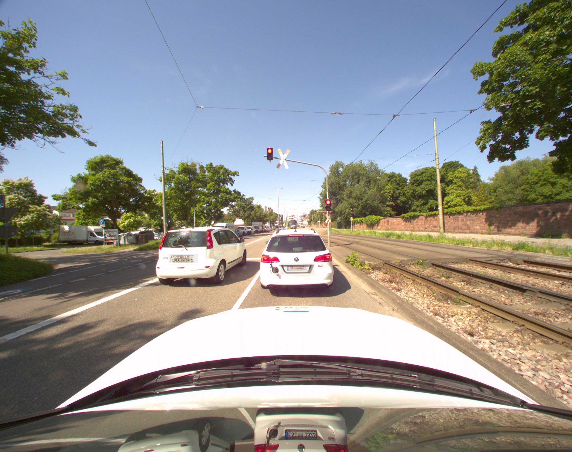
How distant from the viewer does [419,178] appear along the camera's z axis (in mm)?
76063

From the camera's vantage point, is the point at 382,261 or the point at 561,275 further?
the point at 382,261

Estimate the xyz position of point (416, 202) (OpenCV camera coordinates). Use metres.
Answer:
(46.01, -7.91, 77.78)

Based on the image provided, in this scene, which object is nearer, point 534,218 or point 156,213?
point 534,218

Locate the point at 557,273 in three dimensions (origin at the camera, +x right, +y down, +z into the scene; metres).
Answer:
(6.44, 1.16, 5.15)

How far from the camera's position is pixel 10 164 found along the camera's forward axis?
14.0 m

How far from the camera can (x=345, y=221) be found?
5421cm

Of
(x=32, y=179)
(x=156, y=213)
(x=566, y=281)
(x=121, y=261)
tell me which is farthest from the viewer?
(x=156, y=213)

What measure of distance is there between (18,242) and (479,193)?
103434mm

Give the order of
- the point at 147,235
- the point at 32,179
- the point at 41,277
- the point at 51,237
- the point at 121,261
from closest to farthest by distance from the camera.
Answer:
the point at 41,277 → the point at 121,261 → the point at 147,235 → the point at 32,179 → the point at 51,237

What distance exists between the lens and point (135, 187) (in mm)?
23203

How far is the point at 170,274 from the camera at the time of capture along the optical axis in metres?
5.38

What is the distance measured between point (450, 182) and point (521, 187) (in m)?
22.8

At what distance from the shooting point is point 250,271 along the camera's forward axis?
732 cm

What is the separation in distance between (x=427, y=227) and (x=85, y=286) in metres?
27.0

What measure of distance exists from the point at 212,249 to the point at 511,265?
8574 millimetres

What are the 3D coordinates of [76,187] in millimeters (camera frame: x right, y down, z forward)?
(-21153, -3672, 21154)

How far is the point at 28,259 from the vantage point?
32.8 ft

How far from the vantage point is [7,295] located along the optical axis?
583 cm

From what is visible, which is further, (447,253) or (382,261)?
(447,253)

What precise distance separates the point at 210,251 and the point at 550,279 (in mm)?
8482

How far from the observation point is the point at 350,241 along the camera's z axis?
1738 centimetres

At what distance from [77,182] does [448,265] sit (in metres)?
28.9
